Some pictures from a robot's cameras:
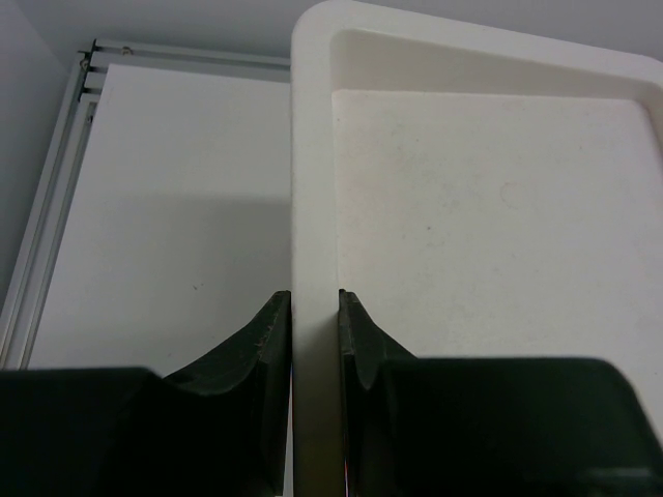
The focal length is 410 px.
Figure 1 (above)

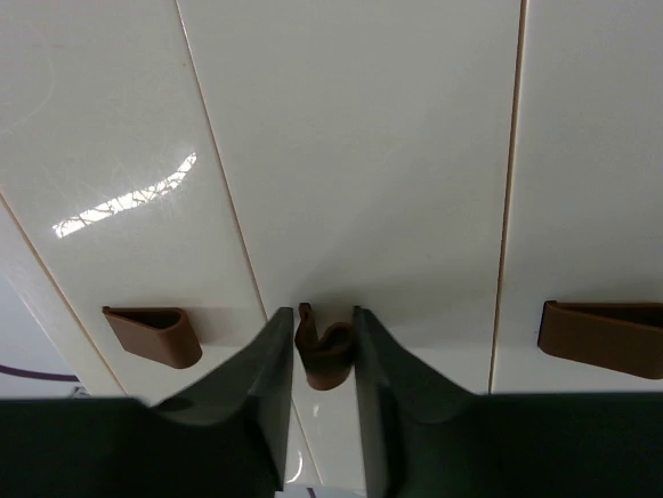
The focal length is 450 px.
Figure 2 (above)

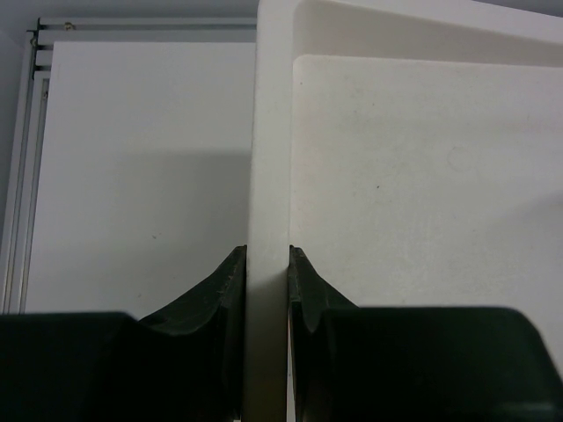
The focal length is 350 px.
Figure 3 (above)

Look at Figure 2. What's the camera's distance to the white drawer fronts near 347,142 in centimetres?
about 11.6 cm
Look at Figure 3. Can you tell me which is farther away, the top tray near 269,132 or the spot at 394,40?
the spot at 394,40
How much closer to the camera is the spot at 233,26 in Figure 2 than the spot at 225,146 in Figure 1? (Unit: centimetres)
32.8 cm
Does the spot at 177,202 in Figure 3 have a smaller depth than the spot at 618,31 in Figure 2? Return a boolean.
false
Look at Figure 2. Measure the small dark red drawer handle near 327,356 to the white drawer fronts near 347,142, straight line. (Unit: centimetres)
about 6.2 cm
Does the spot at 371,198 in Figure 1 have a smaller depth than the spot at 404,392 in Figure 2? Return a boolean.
false
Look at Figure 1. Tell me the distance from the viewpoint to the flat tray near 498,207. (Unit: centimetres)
about 17.3 cm
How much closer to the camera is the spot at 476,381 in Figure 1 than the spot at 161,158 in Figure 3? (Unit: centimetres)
36.5 cm
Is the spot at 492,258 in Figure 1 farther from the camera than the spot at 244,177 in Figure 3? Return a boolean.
false
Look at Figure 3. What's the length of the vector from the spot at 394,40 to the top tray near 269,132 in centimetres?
about 9.3 cm
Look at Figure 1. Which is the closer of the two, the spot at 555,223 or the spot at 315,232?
the spot at 315,232
